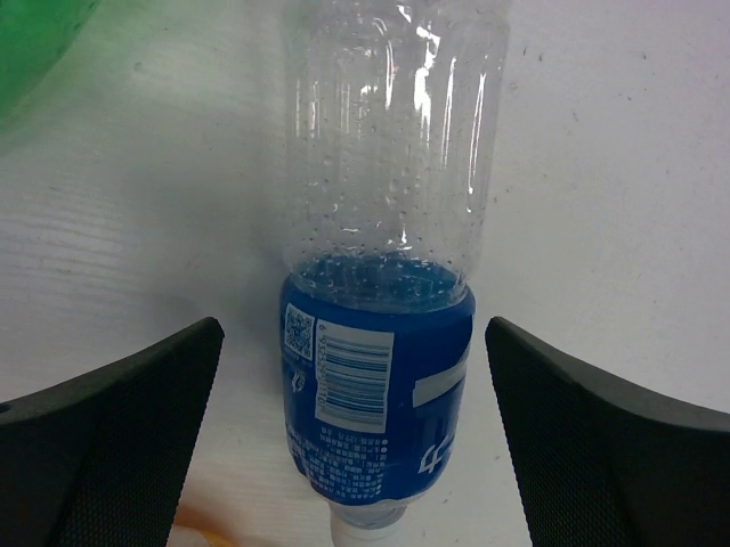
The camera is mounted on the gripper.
> If you packed items into a bag while scanning the picture left to right, would the blue-labelled bottle at (394, 80) go in after the green bottle at (39, 29)?
yes
> If I want to set a napkin beside the blue-labelled bottle at (394, 80) on the side facing the green bottle at (39, 29), which side of the blue-labelled bottle at (394, 80) is that in the image, right or left?
left
